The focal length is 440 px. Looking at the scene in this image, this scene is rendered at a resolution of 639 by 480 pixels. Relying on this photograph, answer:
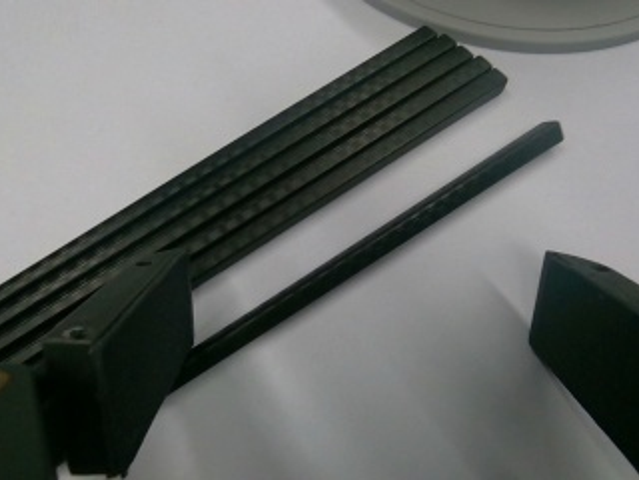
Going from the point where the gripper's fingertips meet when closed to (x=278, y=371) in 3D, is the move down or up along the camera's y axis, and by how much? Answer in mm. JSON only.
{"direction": "down", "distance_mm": 24}

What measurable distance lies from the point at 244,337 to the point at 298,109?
0.065m

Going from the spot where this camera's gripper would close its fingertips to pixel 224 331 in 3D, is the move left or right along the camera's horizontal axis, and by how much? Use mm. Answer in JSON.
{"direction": "left", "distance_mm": 31}

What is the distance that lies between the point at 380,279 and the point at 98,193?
0.079m

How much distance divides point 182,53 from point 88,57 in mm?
30

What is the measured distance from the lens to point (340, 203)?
0.384 ft

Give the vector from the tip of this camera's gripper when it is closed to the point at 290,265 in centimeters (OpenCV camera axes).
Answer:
(-1.6, 0.0, -0.2)

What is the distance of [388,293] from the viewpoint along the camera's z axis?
0.351ft

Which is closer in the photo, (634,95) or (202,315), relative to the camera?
(202,315)

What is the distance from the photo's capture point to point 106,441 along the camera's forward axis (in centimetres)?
6.1

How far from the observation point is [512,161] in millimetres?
121

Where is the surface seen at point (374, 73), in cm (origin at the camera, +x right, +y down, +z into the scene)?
(1.6, -5.0, 13.0)

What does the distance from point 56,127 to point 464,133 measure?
0.392 feet

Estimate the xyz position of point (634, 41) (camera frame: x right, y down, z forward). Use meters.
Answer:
(0.103, -0.065, 0.141)

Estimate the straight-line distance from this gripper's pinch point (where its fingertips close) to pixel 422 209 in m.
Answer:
0.024

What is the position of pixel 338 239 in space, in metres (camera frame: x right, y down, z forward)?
(0.005, 0.000, 0.113)

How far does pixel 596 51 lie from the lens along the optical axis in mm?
139

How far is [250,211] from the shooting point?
0.111 m

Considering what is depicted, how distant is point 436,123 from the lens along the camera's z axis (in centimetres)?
12.3

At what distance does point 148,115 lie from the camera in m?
0.129

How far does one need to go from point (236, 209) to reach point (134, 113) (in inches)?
1.85

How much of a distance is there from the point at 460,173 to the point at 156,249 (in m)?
0.083

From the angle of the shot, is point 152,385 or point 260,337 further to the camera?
point 260,337

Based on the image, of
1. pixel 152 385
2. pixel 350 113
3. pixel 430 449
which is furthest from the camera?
pixel 350 113

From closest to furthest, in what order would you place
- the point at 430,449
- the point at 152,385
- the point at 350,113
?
1. the point at 152,385
2. the point at 430,449
3. the point at 350,113

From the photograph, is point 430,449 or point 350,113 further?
point 350,113

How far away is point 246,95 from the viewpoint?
0.432 feet
